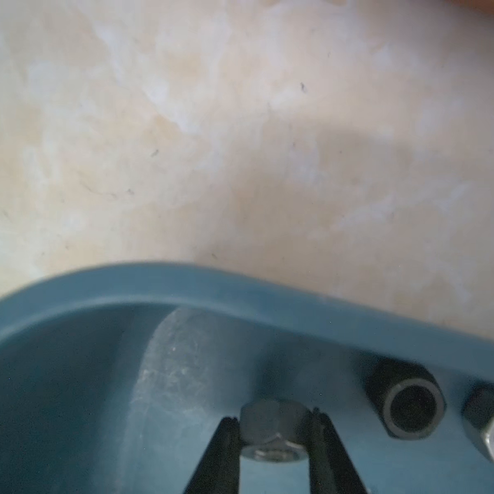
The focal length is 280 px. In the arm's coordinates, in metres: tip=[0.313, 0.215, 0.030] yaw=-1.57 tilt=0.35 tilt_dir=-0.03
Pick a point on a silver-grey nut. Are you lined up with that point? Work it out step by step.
Silver-grey nut: at (269, 416)
Going straight down, the gripper lands at: (276, 421)
Offset right in the picture ≈ -0.003 m
Offset up in the picture ≈ 0.005 m
Picture right, in the arm's axes = (cos(yaw), sin(yaw)) = (cos(-1.57), sin(-1.57)) = (0.001, -1.000)
Picture up, in the arm's axes = (-sin(yaw), cos(yaw)) = (1.000, 0.001)
Move = offset right · picture right + offset up · picture up = -0.003 · (0.001, -1.000) + 0.005 · (1.000, 0.001) = (0.005, 0.003) m
Target = tip + move = (0.313, 0.215) + (0.005, 0.003) = (0.318, 0.218) m
Length of the move = √(0.005² + 0.003²) = 0.006 m
Lined up (within 0.02 m)? 0.006 < 0.02, so yes
